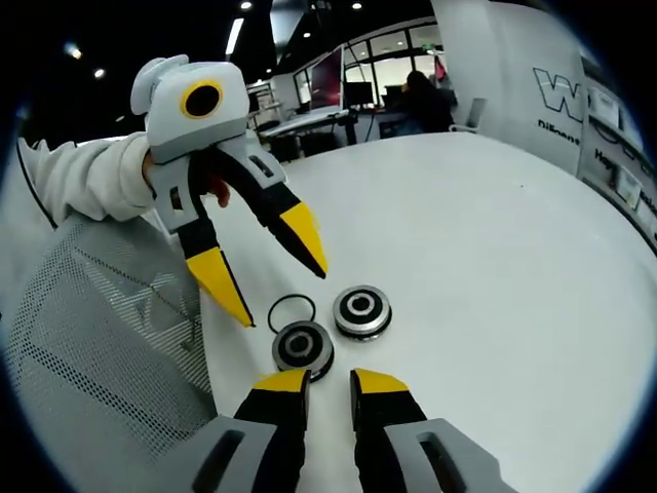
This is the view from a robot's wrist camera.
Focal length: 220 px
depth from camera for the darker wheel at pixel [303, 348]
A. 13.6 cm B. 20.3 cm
A
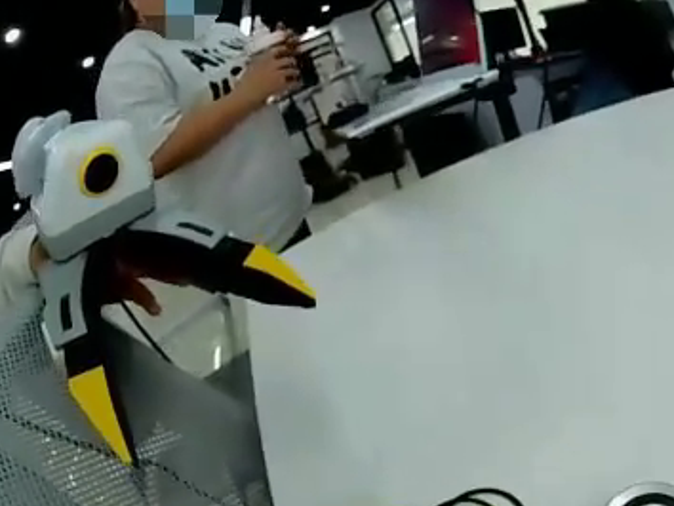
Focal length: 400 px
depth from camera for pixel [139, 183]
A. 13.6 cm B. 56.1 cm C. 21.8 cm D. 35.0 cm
C
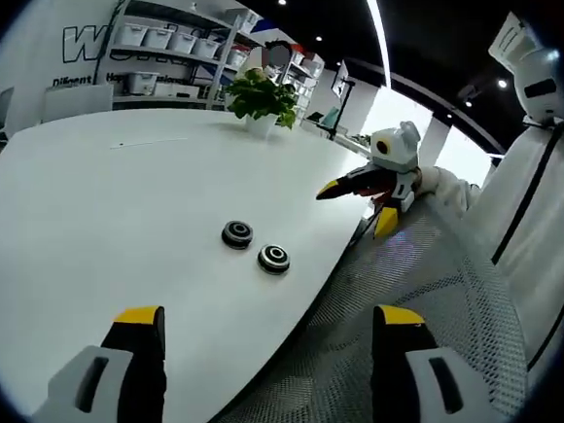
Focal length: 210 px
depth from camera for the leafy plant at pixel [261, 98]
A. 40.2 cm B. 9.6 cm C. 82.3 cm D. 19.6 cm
C
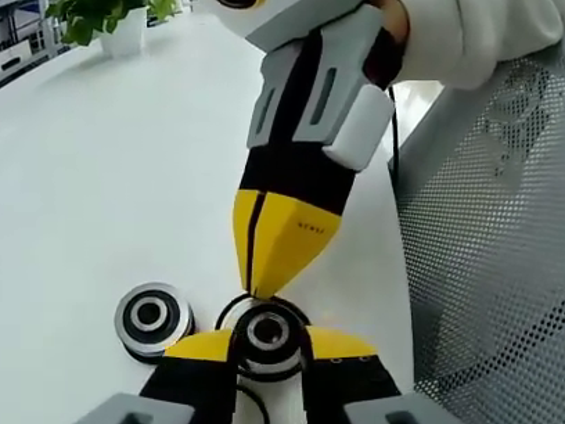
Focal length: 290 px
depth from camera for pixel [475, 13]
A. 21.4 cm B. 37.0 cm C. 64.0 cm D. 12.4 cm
D
